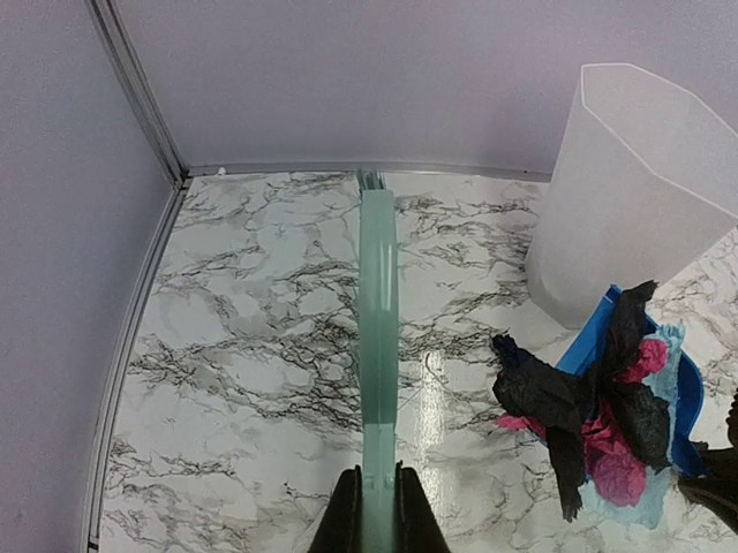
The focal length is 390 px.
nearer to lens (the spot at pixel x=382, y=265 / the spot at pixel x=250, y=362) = spot at pixel x=382, y=265
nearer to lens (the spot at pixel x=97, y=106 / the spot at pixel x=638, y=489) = spot at pixel x=638, y=489
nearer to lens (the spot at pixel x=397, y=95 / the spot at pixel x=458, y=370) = spot at pixel x=458, y=370
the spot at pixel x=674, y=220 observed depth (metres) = 0.249
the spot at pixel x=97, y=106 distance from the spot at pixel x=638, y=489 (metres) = 0.735
